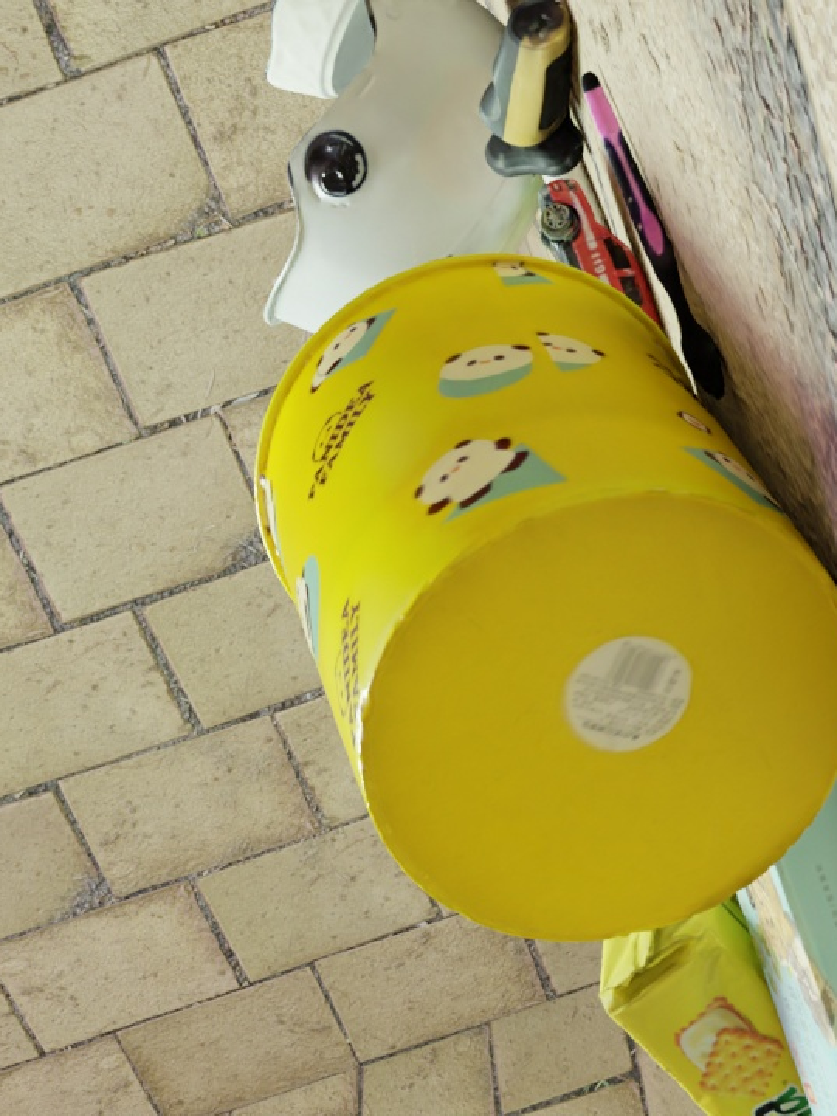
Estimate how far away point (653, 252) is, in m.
0.625
